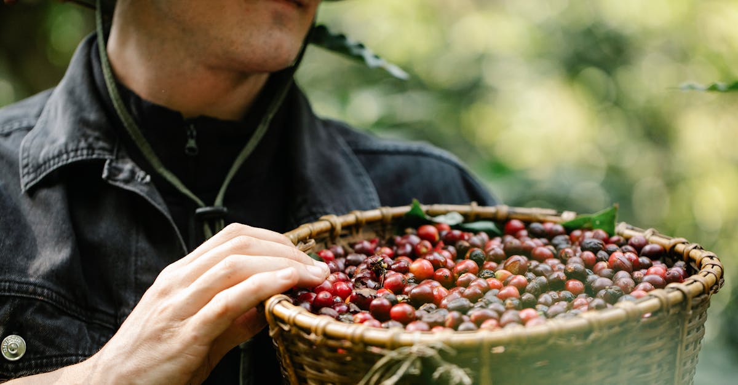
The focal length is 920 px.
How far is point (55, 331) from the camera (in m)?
0.85
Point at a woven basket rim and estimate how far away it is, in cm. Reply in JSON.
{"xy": [505, 334], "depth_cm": 59.7}
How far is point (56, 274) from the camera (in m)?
0.86
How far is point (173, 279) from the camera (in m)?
0.72
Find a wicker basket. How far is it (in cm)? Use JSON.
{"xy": [502, 351], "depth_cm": 60.2}
